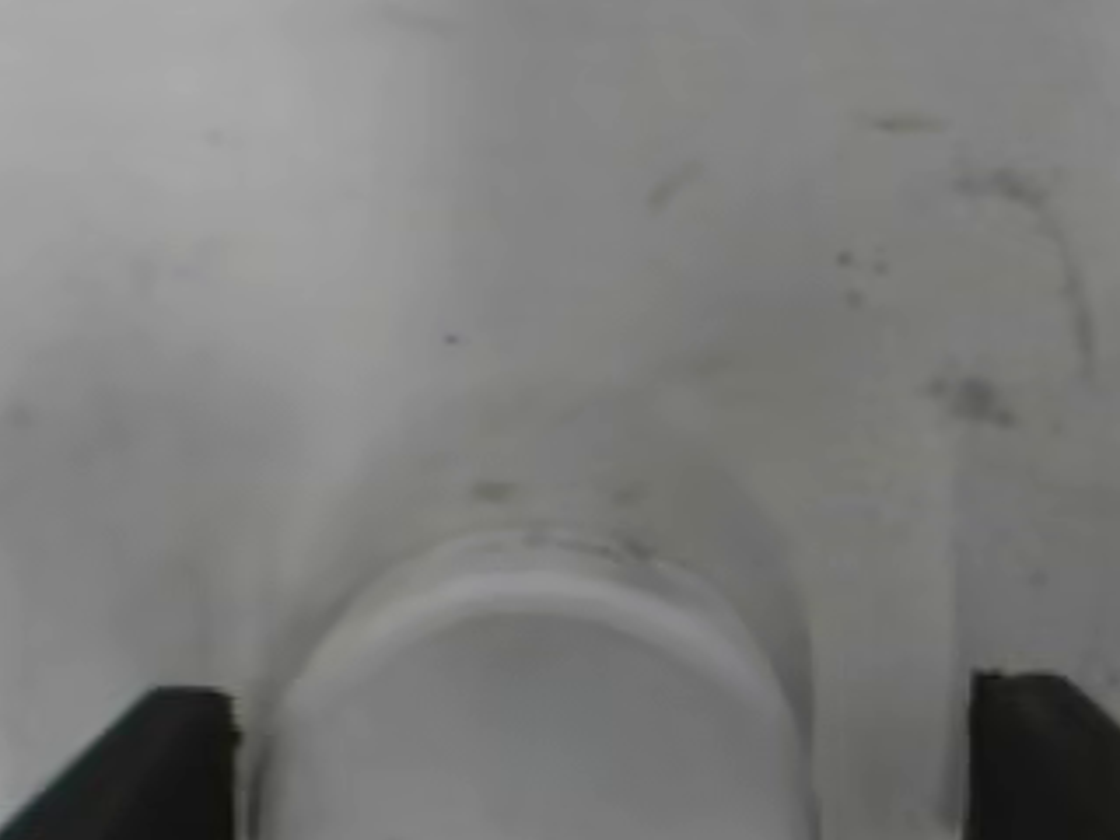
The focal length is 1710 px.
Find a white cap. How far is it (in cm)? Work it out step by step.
Position in the image: (533, 813)
Endpoints: (246, 813), (813, 813)
Size in the image = 813 - 246 = 567 px
Physical size: about 3.7 cm
Depth = focal length * physical size / size in the image = 1710 * 3.7 / 567 = 11.2 cm
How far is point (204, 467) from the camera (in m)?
0.118
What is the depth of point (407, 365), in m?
0.116
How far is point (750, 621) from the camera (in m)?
0.119
